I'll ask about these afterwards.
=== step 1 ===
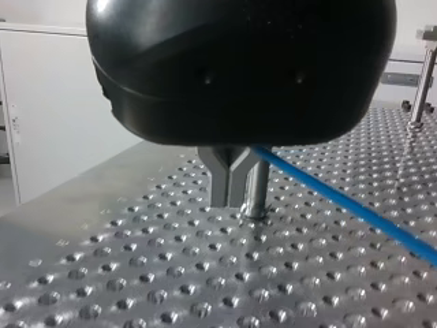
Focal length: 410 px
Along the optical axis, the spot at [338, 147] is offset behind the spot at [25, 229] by 7.3 inches.
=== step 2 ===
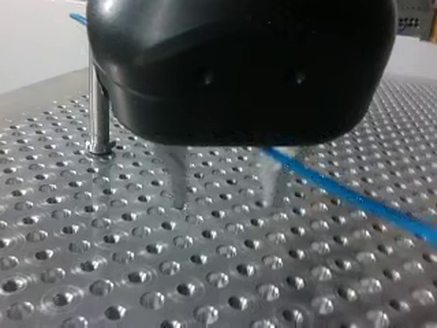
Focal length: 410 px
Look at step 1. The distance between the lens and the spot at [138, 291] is 7.0 inches.
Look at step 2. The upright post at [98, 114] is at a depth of 9.9 inches.
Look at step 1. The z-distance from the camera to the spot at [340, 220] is 10.2 inches.
